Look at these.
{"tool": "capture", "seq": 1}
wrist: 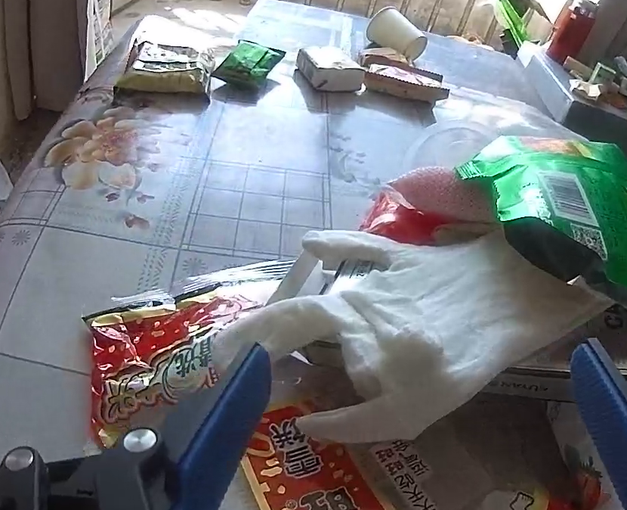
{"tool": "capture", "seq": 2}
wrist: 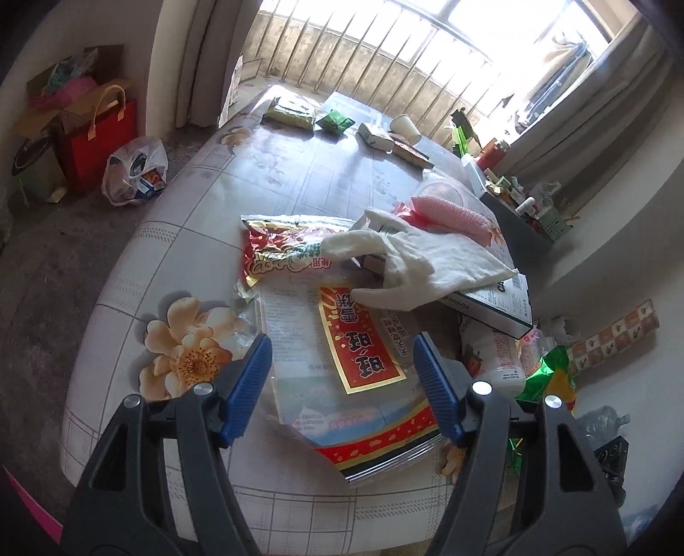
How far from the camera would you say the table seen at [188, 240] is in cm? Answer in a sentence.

The distance between the lens and the table seen at [188, 240] is 20.7 centimetres.

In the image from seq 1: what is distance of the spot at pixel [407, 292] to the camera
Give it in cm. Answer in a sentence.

Along the camera's viewing axis, the spot at pixel [407, 292] is 21.3 centimetres out.

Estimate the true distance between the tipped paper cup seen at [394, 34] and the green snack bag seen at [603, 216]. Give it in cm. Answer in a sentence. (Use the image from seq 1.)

Measured point to point, the tipped paper cup seen at [394, 34] and the green snack bag seen at [603, 216] are 58.0 centimetres apart.

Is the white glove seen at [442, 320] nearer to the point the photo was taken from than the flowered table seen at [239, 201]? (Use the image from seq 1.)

yes

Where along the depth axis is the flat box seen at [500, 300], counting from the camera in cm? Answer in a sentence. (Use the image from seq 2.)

Judging by eye, the flat box seen at [500, 300] is 22.0 centimetres from the camera.

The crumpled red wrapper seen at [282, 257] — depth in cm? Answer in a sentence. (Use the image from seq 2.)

The camera depth at the crumpled red wrapper seen at [282, 257] is 22.2 centimetres.

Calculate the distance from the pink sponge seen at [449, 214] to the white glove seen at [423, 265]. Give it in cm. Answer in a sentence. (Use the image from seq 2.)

Measured in 3D, the distance from the pink sponge seen at [449, 214] to the white glove seen at [423, 265] is 11.3 centimetres.

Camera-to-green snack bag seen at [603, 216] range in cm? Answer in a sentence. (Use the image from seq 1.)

The green snack bag seen at [603, 216] appears at a camera distance of 18.0 centimetres.

